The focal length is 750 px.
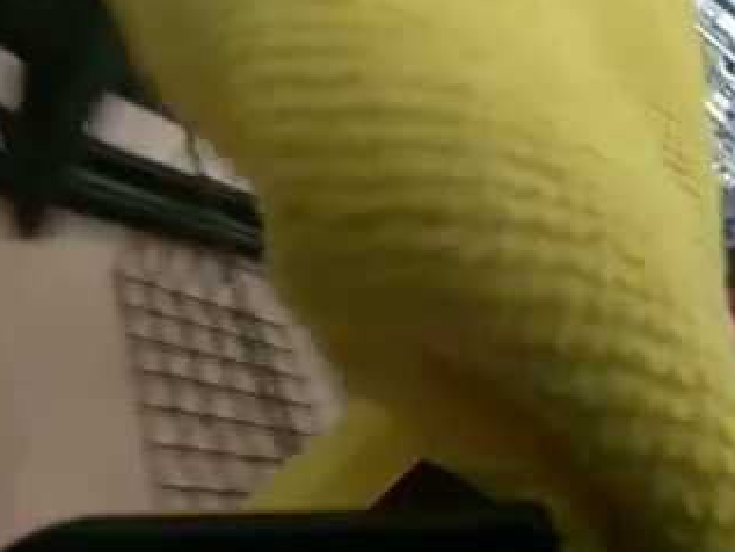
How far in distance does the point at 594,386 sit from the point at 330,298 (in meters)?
0.03

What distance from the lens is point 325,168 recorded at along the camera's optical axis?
72 millimetres

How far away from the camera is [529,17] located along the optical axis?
0.262 feet

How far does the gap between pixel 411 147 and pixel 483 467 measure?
0.03m

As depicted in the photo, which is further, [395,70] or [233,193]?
[233,193]

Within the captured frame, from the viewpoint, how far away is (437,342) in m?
0.07

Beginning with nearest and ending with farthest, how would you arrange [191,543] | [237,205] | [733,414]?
[191,543] → [733,414] → [237,205]

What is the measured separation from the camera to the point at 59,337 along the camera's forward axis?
0.48 metres

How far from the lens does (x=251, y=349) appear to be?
602 mm

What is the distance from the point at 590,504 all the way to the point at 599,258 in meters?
0.02

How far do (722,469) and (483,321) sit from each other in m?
0.02

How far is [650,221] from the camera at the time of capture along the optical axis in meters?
0.07

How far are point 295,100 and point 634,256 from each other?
36 mm

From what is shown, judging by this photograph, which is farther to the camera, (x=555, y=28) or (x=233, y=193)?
(x=233, y=193)

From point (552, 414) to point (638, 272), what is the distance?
0.01m

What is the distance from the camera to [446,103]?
7.1 cm

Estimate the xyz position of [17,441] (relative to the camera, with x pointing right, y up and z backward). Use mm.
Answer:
(-170, -81, -411)

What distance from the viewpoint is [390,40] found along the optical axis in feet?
0.24

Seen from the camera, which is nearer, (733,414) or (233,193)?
(733,414)

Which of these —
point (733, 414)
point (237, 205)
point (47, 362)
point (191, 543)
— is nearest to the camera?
point (191, 543)

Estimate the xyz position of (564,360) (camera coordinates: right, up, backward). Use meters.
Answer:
(0.017, -0.007, -0.064)

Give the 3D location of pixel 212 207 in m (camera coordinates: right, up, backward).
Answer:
(-0.130, 0.060, -0.674)

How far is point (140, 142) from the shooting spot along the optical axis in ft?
2.25
